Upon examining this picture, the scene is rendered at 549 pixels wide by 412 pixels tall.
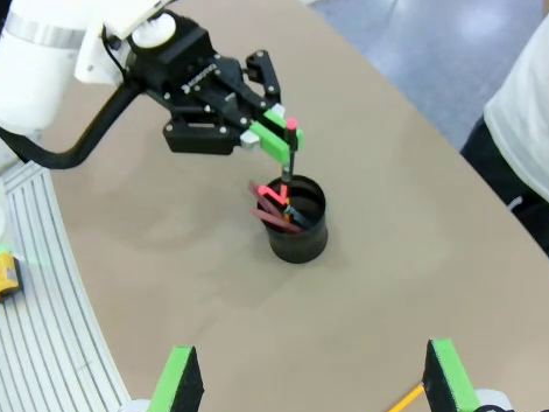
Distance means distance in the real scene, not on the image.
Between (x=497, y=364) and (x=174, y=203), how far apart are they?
1.704 feet

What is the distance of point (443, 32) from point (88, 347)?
222.2cm

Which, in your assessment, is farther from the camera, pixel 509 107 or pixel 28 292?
pixel 28 292

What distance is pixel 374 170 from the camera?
2.044 feet

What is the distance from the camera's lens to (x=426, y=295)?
52.7 centimetres

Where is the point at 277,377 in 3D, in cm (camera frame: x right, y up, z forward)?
(0.2, -21.6, 50.7)

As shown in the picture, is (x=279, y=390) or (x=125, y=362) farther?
(x=125, y=362)

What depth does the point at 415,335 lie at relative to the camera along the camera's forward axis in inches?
19.90

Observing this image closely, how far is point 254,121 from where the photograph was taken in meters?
0.361

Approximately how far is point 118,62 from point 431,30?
2.141 m

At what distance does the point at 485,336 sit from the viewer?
1.604 ft

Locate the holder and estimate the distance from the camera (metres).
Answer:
(296, 224), 0.529 metres

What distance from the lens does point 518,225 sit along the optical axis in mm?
550

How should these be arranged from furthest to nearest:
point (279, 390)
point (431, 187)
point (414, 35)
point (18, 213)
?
1. point (414, 35)
2. point (18, 213)
3. point (431, 187)
4. point (279, 390)

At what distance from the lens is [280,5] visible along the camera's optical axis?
83.9 centimetres

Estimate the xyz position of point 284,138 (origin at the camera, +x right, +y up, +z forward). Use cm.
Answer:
(0.9, 5.8, 35.9)

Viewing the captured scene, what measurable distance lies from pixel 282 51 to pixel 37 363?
2.480 ft

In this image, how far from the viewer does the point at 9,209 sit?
860 millimetres
